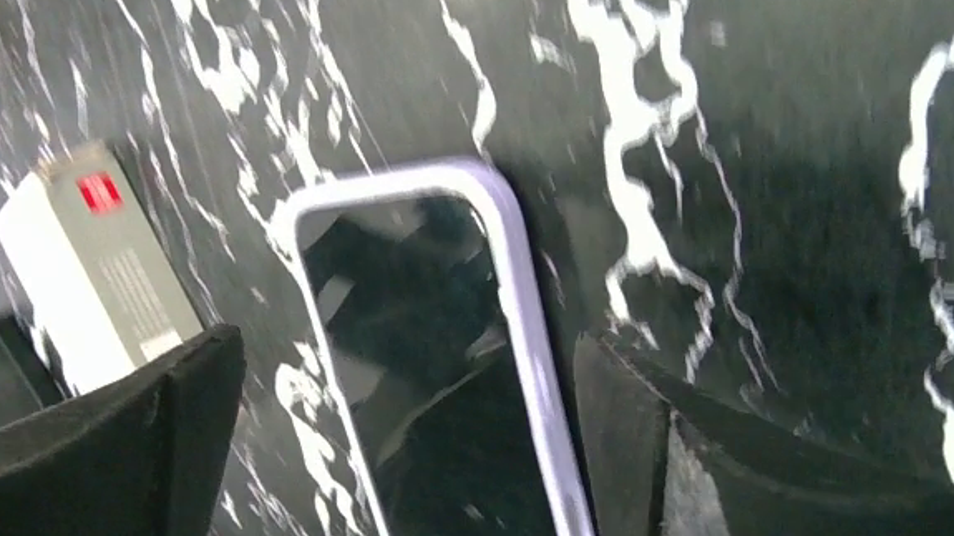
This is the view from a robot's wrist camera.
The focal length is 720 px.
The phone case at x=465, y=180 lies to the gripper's right.
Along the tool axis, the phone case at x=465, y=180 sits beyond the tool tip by 0.036 metres.
